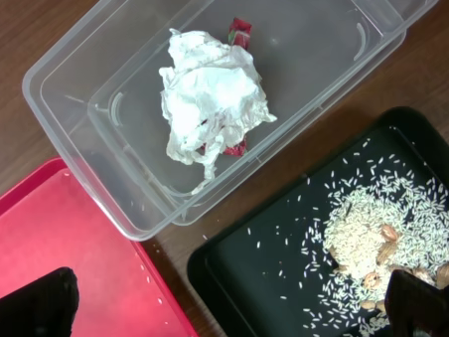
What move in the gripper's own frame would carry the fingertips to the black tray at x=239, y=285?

Right by 0.8 cm, down by 19.2 cm and forward by 19.2 cm

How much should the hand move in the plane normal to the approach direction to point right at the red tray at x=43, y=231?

Left by 22.9 cm and down by 16.1 cm

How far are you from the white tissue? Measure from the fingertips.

24.2 cm

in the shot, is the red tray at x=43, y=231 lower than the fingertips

No

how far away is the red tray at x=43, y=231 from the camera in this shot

38.6 cm

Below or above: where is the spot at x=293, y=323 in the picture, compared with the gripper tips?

Below

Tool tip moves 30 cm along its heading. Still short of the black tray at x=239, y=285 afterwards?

No

